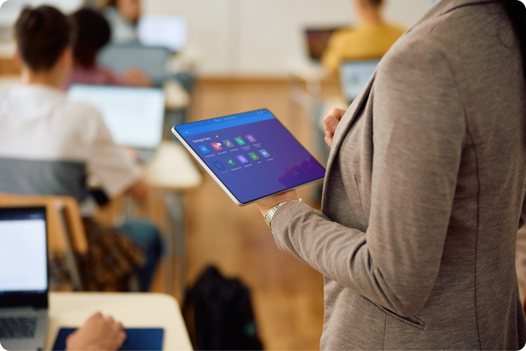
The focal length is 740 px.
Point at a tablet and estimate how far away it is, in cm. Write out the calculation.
Location: (250, 155)
Edges: (172, 130), (322, 177)
Size in the image = sqrt((322 - 172)^2 + (177 - 130)^2) = 157 px
Actual size: about 25.3 cm
Depth = focal length * actual size / size in the image = 740 * 25.3 / 157 = 119.2 cm
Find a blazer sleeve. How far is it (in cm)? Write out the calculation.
Location: (396, 190)
Edges: (358, 291), (440, 53)
Size in the image = sqrt((440 - 358)^2 + (291 - 53)^2) = 252 px
Actual size: about 33.0 cm
Depth = focal length * actual size / size in the image = 740 * 33.0 / 252 = 96.9 cm
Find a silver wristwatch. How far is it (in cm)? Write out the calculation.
Location: (273, 212)
Edges: (265, 221), (301, 199)
Size in the image = sqrt((301 - 265)^2 + (221 - 199)^2) = 42 px
Actual size: about 6.5 cm
Depth = focal length * actual size / size in the image = 740 * 6.5 / 42 = 114.5 cm
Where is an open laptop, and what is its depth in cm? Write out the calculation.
Location: (127, 112)
Edges: (72, 85), (161, 130)
Size in the image = sqrt((161 - 72)^2 + (130 - 85)^2) = 100 px
Actual size: about 33.5 cm
Depth = focal length * actual size / size in the image = 740 * 33.5 / 100 = 247.9 cm
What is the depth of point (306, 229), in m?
1.081
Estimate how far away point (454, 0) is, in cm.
98.9
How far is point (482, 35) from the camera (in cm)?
97.4
